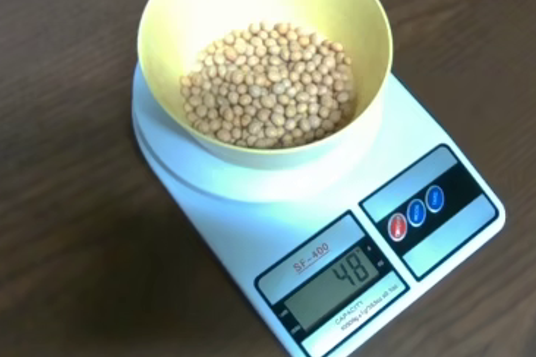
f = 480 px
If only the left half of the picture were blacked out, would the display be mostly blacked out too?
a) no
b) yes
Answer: a)
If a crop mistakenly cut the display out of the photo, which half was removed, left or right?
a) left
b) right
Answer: b)
